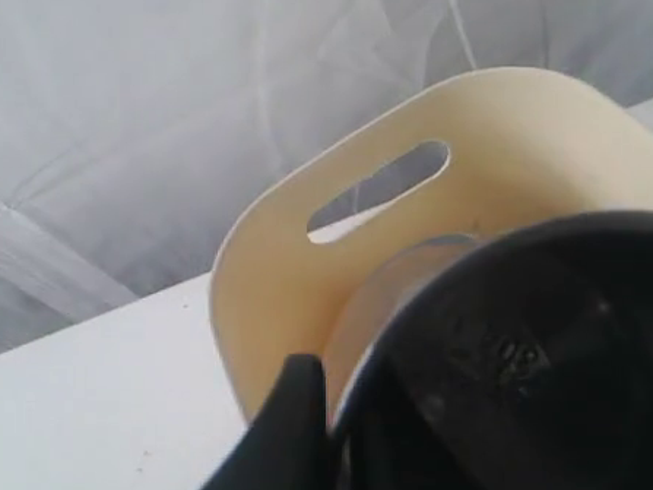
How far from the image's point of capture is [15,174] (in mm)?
468

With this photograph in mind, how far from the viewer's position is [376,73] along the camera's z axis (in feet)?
1.486

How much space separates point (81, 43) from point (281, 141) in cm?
14.2

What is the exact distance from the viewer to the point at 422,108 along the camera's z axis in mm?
307

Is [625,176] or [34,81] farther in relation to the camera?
[34,81]

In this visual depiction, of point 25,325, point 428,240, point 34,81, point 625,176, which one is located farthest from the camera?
point 25,325

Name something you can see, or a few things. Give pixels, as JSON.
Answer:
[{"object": "mug", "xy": [564, 397]}]

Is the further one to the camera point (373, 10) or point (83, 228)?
point (83, 228)

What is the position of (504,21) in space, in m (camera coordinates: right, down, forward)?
(0.110, -0.138, 0.440)

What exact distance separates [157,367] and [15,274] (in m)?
0.166

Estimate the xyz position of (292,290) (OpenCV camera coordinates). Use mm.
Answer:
(-15, 21, 329)

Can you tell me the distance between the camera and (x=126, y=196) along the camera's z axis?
50.1 cm

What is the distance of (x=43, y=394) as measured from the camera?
469 millimetres

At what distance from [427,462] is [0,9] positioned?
37.4 cm

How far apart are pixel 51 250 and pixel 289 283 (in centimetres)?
27.6

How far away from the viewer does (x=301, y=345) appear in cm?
33.5

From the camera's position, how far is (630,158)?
0.274m

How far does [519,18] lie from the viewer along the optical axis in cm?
44.1
